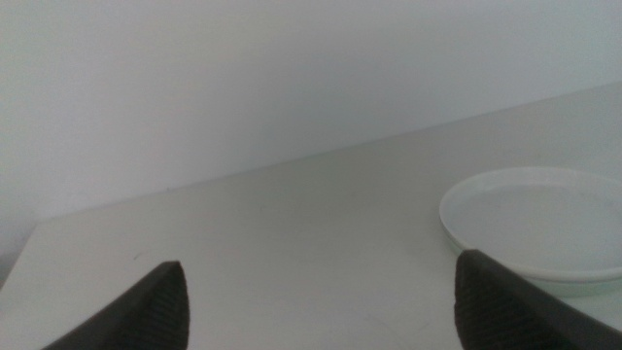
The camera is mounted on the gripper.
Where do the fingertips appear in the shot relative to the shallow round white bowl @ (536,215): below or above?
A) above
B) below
B
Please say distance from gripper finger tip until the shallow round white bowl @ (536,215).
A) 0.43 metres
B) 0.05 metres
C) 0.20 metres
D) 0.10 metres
A
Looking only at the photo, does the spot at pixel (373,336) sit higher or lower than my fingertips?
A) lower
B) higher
A
